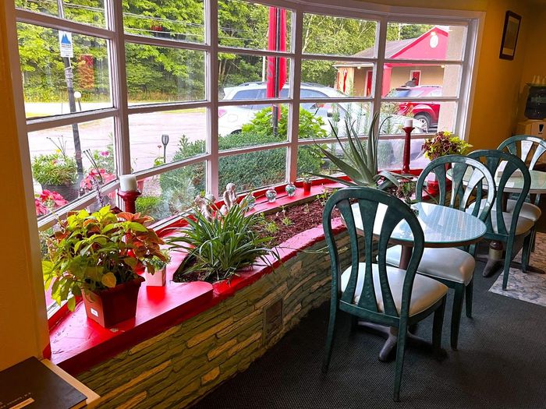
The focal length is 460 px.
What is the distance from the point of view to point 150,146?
2.32m

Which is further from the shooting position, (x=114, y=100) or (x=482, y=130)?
(x=482, y=130)

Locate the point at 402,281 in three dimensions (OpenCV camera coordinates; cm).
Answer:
(60, 36, 214)

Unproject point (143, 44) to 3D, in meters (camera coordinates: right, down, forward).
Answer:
(-0.61, -0.76, 2.17)

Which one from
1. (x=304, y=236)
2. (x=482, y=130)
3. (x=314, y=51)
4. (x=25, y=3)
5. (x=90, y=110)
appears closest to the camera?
(x=25, y=3)

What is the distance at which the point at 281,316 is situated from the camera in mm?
2453

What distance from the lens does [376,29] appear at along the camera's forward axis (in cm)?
366

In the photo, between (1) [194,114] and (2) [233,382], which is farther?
(1) [194,114]

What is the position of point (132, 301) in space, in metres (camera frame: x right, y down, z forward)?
(-0.50, 0.35, 1.65)

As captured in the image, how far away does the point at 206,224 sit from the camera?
2229mm

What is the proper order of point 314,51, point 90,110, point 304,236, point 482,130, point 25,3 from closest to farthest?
point 25,3 → point 90,110 → point 304,236 → point 314,51 → point 482,130

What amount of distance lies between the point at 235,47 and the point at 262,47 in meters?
0.26

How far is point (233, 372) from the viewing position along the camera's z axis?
2.17 meters

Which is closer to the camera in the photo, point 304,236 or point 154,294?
point 154,294

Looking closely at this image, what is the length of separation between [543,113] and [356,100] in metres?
2.73

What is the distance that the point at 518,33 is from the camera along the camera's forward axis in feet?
15.8

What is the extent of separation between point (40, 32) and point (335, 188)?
2458mm

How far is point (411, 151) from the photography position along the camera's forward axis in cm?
424

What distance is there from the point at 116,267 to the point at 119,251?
0.07m

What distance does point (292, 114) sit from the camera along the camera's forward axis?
3311 mm

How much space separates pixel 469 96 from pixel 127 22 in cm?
329

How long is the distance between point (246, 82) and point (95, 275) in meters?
1.78

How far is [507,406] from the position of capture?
6.64ft
